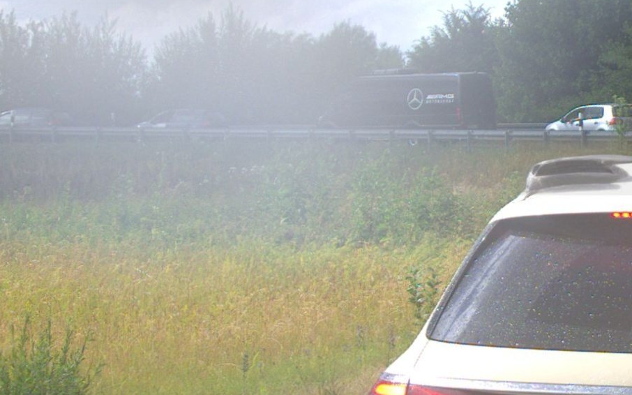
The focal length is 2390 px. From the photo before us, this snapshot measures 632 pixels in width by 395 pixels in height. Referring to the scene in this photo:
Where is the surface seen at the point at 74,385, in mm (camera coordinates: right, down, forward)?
(-1485, 1153, 14828)

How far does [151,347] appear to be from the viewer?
1926cm

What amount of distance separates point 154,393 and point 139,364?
2296 millimetres

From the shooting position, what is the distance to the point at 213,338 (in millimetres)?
19049

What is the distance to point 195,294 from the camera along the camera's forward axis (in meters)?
22.7

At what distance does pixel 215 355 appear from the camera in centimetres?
1818

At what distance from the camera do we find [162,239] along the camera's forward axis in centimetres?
3132

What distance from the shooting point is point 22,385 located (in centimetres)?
1465

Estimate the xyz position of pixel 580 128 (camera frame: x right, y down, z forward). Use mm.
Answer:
(8348, -2146, 75198)

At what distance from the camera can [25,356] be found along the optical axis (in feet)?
55.1

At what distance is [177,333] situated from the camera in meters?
19.3

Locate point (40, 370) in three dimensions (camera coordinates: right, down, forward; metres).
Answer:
(-1.68, 1.05, 14.71)

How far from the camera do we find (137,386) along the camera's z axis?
54.1ft
